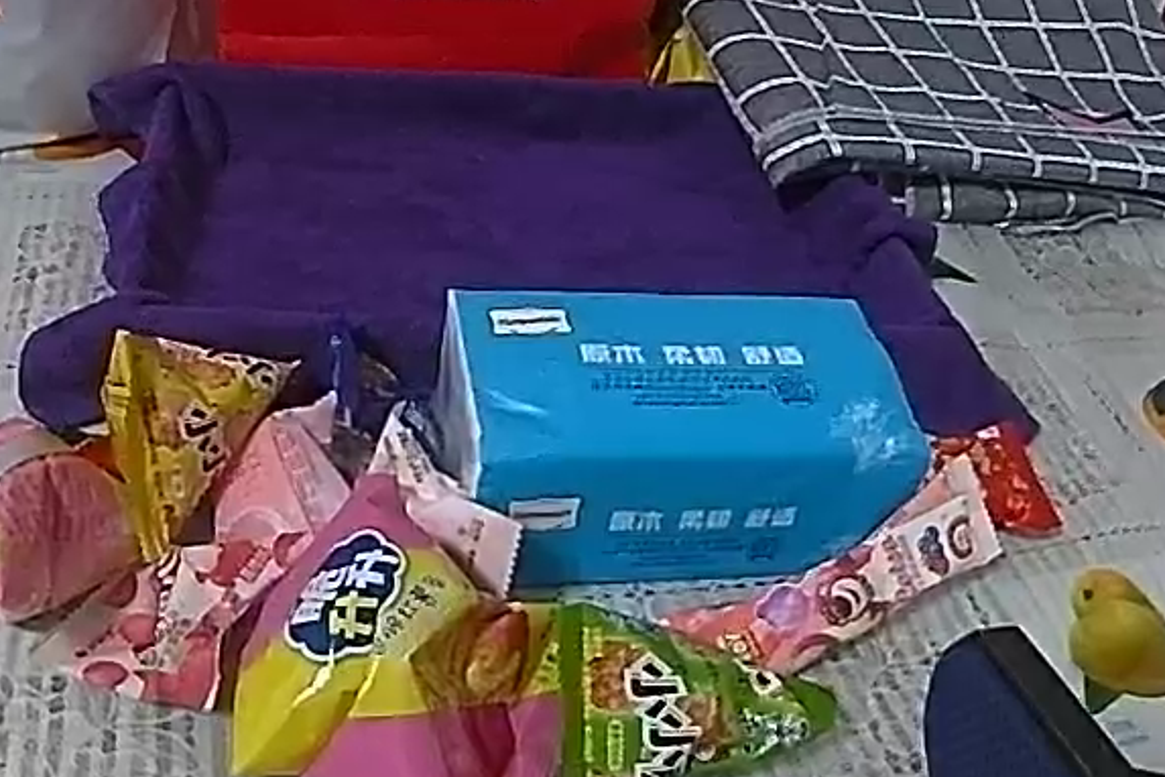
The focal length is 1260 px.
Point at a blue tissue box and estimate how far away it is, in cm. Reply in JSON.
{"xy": [651, 442], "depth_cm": 37.8}
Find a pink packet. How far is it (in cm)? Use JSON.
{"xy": [29, 515], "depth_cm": 34.4}
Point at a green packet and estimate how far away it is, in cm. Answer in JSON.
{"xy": [661, 716], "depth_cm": 31.0}
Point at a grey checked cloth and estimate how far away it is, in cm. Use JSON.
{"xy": [978, 55], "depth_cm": 67.1}
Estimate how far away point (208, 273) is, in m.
0.522
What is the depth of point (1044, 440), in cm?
47.9
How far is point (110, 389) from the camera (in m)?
0.381
